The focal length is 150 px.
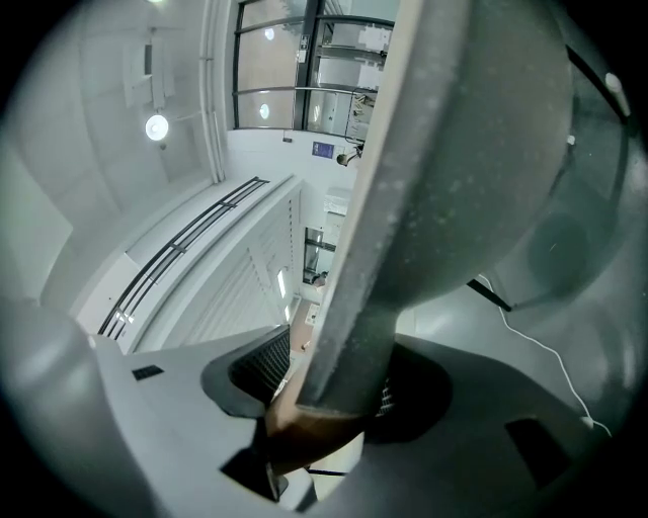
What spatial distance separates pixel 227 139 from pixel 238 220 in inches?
95.38

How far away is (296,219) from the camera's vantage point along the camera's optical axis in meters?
3.713

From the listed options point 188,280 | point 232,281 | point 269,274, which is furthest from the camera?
point 269,274

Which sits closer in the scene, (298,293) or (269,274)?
(269,274)

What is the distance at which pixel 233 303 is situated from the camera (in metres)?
2.195

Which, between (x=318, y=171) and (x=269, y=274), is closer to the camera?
(x=318, y=171)

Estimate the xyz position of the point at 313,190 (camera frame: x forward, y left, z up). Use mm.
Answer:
(3108, 232, 1386)

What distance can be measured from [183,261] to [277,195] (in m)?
1.754

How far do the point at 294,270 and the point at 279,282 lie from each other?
198.9 centimetres

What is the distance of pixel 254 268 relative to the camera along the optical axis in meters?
2.609

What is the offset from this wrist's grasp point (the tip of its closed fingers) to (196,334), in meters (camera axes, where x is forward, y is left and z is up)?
(1.370, 1.600, -0.942)

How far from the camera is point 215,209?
2.255 m

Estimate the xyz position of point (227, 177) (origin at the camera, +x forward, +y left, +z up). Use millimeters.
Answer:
(3251, 2451, 1981)

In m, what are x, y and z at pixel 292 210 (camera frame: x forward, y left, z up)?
(3.531, 0.767, 1.071)

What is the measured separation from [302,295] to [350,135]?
5154 millimetres

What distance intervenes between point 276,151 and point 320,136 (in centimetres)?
94.4

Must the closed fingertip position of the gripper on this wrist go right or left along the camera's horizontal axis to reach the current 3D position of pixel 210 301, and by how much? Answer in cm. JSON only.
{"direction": "left", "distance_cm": 147.0}

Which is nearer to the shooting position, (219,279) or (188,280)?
(188,280)

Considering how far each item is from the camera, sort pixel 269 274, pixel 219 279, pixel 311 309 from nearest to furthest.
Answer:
pixel 219 279, pixel 269 274, pixel 311 309

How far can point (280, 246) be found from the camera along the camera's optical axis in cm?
362.2

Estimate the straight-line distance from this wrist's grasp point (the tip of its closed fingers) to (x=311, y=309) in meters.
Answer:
5.704

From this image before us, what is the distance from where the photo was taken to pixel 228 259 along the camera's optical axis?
5.299 ft

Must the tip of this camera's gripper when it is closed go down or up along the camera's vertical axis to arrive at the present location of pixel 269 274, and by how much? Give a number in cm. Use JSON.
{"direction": "down", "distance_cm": 38.0}

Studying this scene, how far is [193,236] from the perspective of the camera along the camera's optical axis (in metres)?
1.815

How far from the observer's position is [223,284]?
187.2cm

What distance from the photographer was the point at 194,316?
4.138 ft

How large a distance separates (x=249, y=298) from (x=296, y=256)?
7.446ft
